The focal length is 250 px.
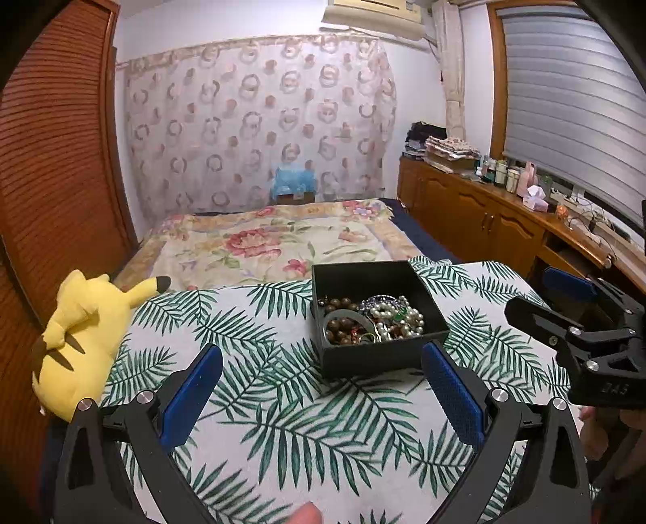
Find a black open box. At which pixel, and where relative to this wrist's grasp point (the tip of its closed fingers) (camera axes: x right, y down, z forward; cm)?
(384,357), offset (5.9, 4.5, 9.3)

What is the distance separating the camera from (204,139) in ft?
5.263

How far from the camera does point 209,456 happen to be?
0.527ft

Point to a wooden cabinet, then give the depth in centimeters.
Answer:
(485, 226), 125.8 centimeters

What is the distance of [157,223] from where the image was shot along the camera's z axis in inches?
73.32

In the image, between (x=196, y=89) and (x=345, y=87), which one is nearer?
(x=196, y=89)

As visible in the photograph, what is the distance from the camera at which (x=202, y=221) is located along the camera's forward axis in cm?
125.4

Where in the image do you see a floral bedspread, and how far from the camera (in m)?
[275, 246], 1.065 m

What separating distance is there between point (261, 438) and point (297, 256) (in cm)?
83.1

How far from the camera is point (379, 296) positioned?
323 mm

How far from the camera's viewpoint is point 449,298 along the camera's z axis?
34.0 cm

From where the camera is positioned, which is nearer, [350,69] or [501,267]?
[501,267]

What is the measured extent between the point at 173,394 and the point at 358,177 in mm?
2205

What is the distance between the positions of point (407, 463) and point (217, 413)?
0.603ft

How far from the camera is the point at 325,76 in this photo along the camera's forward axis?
1.529 metres

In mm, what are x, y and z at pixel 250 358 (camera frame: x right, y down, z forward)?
(-80, 94, 258)

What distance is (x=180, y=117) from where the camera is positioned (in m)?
1.437

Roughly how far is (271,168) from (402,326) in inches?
77.17

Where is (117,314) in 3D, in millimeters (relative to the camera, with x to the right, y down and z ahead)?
(-518, 100, 462)

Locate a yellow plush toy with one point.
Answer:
[85,335]

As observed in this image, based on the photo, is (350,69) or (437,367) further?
(350,69)
